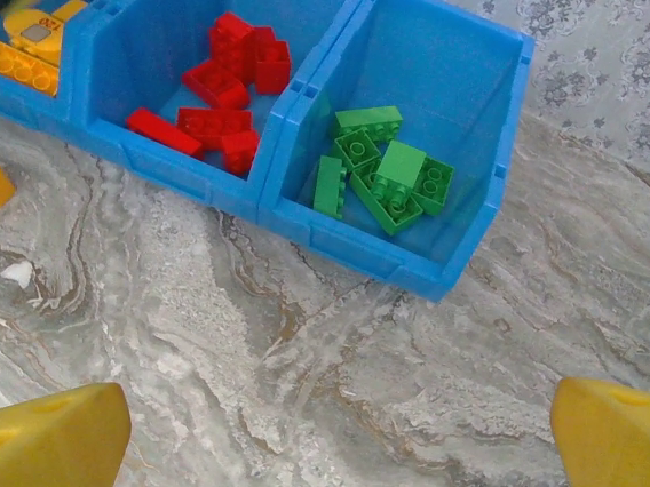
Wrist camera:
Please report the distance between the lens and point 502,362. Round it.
About 36 centimeters from the camera.
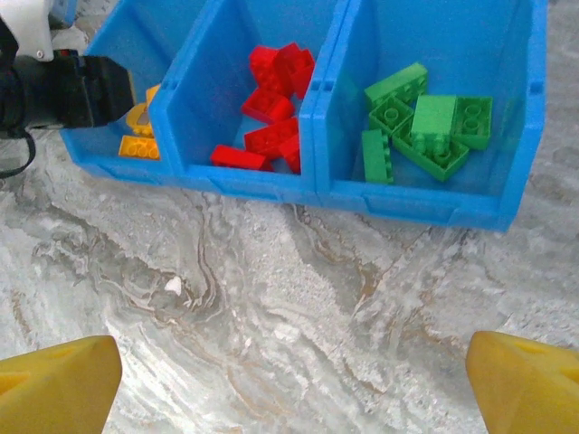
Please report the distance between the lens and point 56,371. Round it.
About 7 centimeters from the camera.
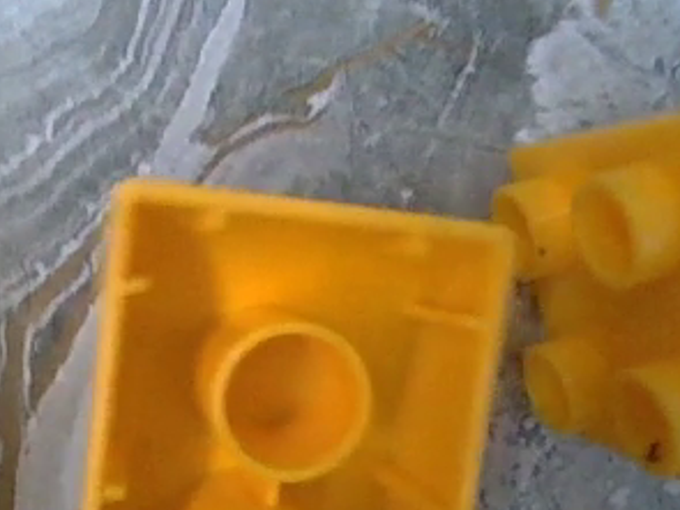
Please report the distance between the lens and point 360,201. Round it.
About 9 centimeters from the camera.
